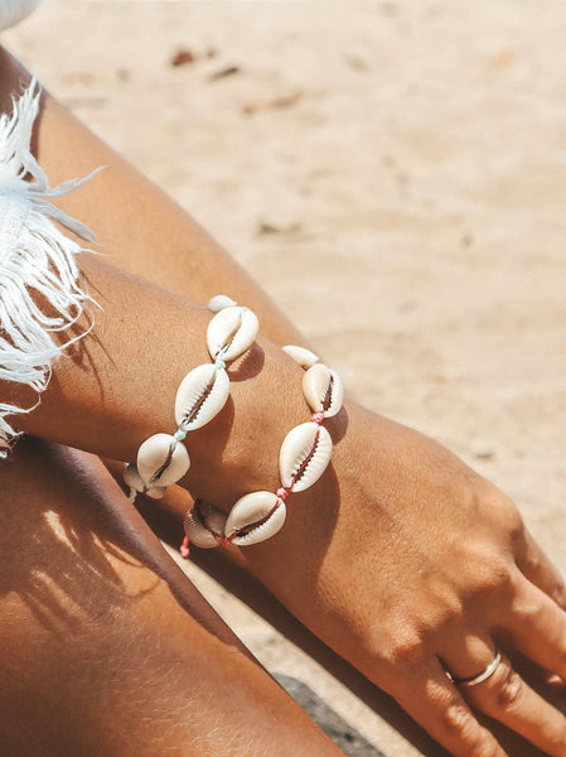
### What is the true length of the woven string bracelet seen at x=291, y=468, not its size in pixels? A rough figure will do.
~0.06m.

### Can you estimate how long the white cowrie shell seen at x=304, y=456 is? A rough figure will do.
~0.02m.

### Need depth of the white cowrie shell seen at x=304, y=456 from the camera. A rough figure will do.
~0.39m.

### In this picture, how far from the camera is the ring on finger seen at x=478, y=675? A rough figure will do.
~0.42m.

